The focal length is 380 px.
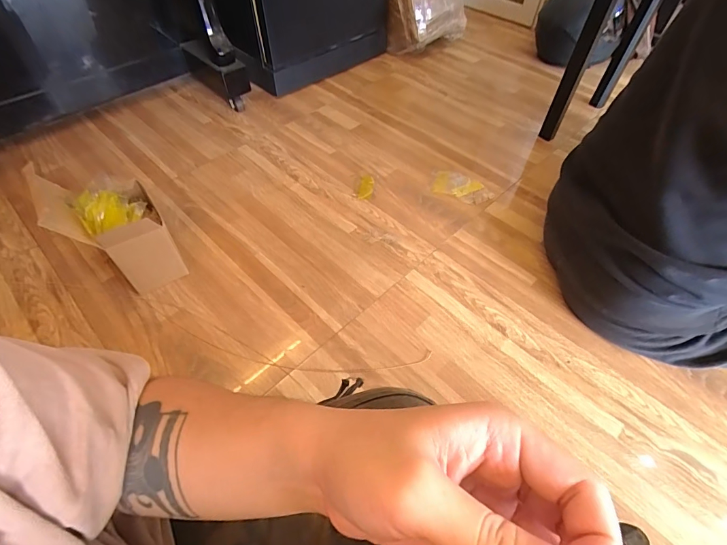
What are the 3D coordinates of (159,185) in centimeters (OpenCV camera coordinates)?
(-50.1, -21.5, 94.2)

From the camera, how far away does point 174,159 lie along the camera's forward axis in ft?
3.256

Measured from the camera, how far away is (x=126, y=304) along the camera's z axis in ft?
2.365

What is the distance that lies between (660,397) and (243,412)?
683mm

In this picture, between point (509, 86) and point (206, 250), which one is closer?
point (206, 250)

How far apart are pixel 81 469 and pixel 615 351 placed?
75.0 cm

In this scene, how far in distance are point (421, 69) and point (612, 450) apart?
1.160 metres

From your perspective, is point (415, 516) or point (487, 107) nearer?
point (415, 516)

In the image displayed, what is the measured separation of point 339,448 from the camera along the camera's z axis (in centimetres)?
18.1

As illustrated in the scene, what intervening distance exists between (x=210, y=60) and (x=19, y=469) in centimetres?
117.6

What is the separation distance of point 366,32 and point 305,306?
0.992m

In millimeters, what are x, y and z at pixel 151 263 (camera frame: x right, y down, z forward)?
(-396, -17, 716)

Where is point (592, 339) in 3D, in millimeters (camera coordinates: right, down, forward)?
(409, 120, 685)

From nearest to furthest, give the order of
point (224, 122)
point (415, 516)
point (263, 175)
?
point (415, 516)
point (263, 175)
point (224, 122)

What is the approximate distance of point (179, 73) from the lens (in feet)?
3.722

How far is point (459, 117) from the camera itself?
3.776 feet

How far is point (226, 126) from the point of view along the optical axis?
1103mm

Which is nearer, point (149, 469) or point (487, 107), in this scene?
point (149, 469)

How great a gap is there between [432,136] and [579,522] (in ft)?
3.396

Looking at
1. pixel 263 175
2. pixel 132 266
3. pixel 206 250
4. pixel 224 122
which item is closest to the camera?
pixel 132 266

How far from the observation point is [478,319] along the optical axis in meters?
0.716

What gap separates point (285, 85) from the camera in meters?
1.247

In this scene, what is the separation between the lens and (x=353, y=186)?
93.8 cm
